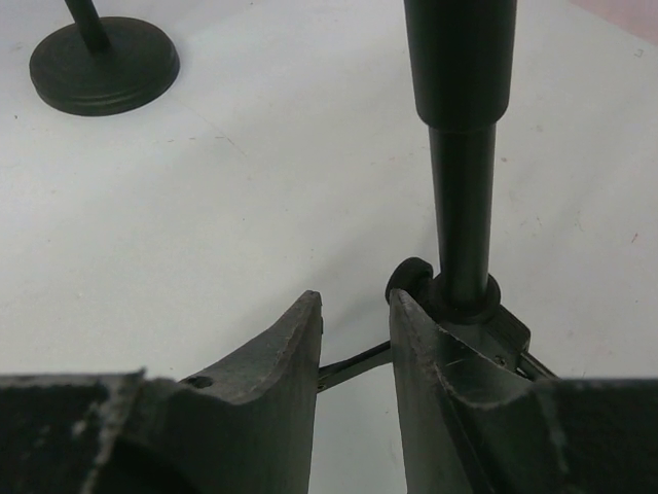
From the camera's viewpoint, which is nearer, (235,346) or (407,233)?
(235,346)

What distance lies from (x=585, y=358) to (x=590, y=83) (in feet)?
0.87

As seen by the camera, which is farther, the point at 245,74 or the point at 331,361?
the point at 245,74

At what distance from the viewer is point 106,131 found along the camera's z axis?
0.34 meters

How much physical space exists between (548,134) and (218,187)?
10.20 inches

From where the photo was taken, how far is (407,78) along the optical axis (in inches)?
14.83

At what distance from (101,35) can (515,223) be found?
33.9 centimetres

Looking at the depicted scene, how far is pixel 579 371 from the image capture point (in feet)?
0.79

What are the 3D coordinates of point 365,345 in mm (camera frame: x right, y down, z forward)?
(21, 55, 249)

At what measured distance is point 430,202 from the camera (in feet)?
1.00

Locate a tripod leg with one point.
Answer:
(353, 365)

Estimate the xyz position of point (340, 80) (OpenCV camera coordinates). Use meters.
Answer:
(0.011, -0.140, 0.373)

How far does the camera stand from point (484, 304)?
0.14 meters

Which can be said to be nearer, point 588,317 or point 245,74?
point 588,317

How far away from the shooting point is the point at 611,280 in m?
0.27

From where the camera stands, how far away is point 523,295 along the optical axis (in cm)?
26.6

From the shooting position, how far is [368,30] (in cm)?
41.4
